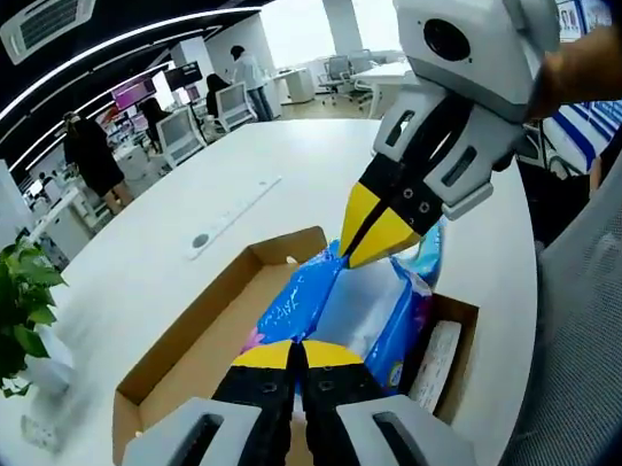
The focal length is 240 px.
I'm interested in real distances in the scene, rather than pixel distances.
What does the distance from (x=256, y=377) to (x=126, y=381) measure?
288 mm

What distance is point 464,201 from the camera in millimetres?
105

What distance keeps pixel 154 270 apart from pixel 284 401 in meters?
0.494

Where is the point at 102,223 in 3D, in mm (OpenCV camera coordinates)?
(-2497, -120, 2123)

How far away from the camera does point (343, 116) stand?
10.836ft

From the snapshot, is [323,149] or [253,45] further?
[253,45]

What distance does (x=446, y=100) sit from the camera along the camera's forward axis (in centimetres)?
10.6

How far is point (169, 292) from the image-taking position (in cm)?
38.0

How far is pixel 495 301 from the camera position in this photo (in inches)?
9.60

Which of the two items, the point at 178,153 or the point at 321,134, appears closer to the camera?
the point at 321,134

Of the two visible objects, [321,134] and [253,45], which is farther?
[253,45]

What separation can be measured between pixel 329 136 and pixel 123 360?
0.804m

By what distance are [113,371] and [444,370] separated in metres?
0.480

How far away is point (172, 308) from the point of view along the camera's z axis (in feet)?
1.149

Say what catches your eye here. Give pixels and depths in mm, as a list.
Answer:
- open cardboard shoe box (181,356): 260 mm
- white strip (233,201): 558 mm

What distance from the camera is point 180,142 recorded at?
85.49 inches

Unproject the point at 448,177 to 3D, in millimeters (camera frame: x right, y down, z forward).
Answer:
(72, -29, 110)

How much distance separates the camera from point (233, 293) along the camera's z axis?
0.326m
